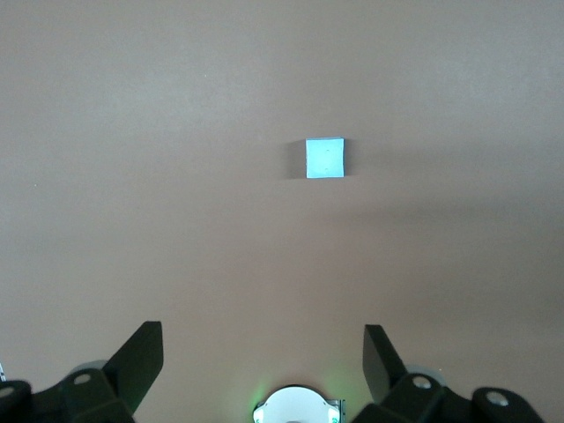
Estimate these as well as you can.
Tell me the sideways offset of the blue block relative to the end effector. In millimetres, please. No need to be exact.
Right by 72 mm

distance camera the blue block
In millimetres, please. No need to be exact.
544 mm

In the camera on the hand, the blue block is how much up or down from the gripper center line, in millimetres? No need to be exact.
Up by 129 mm

